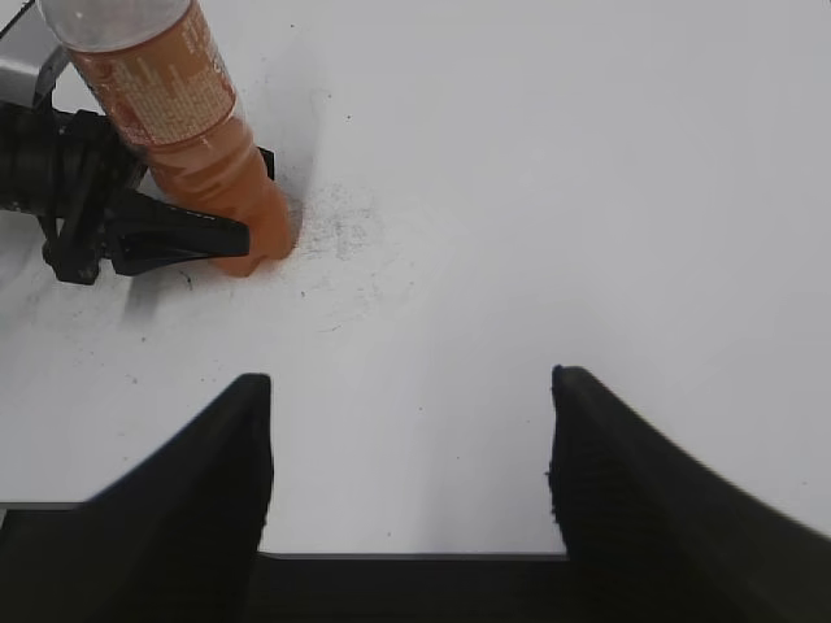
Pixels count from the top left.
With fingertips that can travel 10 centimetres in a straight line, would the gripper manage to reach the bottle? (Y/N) N
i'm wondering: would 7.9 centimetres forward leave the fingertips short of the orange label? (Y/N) Y
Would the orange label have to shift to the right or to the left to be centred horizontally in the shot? right
